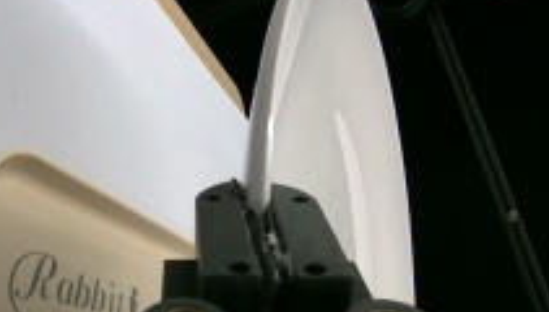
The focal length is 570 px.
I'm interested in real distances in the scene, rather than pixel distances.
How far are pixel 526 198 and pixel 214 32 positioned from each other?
32.47 inches

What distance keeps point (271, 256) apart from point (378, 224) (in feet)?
0.566

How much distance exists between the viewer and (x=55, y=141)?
26.8 cm

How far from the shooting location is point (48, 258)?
23.1cm

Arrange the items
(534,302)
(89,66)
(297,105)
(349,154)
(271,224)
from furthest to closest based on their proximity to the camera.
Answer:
(534,302) → (89,66) → (349,154) → (297,105) → (271,224)

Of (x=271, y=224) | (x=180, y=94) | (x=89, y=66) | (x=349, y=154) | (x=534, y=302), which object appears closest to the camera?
(x=271, y=224)

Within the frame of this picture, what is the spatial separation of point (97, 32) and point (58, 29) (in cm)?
5.1

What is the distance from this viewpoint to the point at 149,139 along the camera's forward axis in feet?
1.271

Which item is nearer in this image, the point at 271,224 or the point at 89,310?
the point at 271,224

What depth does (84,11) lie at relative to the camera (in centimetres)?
34.2

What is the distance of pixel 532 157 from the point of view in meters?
1.236

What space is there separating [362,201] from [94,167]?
0.145 m

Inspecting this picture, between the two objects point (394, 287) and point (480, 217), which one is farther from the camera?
point (480, 217)

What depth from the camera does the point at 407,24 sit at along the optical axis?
1.333 metres

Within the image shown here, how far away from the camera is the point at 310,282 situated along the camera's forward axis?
8.4cm

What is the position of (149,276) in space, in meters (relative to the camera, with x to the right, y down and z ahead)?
(-0.073, 0.071, 0.321)

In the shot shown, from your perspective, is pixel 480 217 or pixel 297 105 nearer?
pixel 297 105

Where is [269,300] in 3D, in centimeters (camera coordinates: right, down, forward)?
(-0.1, 2.2, 8.7)

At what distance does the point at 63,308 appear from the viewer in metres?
0.232

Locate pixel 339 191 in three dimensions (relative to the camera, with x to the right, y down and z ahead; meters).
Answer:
(0.026, 0.015, 0.239)

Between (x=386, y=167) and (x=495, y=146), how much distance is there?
107.9 centimetres

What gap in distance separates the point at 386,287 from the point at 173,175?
20.1cm

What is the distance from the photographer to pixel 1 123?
230 millimetres
